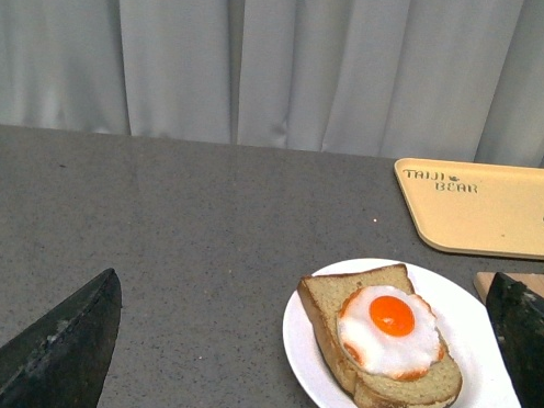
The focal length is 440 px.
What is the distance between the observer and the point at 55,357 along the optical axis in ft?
0.231

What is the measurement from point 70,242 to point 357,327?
343mm

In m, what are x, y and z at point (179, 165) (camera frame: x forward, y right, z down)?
(0.687, -0.146, -0.061)

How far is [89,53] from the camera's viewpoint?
0.680 meters

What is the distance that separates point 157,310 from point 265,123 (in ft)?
1.299

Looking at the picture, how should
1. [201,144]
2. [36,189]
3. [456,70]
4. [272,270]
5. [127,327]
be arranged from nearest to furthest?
1. [127,327]
2. [272,270]
3. [36,189]
4. [456,70]
5. [201,144]

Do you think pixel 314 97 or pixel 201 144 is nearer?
pixel 314 97

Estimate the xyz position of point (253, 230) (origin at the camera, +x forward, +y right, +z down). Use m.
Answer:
(0.549, -0.023, 0.034)

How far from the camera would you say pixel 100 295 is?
0.281 feet

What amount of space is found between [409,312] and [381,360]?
53 millimetres

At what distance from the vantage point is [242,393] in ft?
1.164

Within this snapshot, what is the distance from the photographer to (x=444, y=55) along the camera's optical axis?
0.642m

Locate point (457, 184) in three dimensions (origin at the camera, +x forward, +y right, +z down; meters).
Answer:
(0.689, 0.290, -0.030)

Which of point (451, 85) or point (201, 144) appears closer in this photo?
point (451, 85)

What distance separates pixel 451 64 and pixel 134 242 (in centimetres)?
51.3

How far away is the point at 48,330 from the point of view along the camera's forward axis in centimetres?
7.4

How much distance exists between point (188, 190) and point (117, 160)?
0.491 ft

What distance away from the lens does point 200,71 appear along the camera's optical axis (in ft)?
2.241

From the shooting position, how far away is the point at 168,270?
0.476m

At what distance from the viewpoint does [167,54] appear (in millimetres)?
671

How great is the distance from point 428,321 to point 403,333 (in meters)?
0.032

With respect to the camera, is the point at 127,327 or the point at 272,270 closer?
the point at 127,327

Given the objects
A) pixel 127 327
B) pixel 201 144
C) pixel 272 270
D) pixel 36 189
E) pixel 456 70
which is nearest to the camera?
pixel 127 327
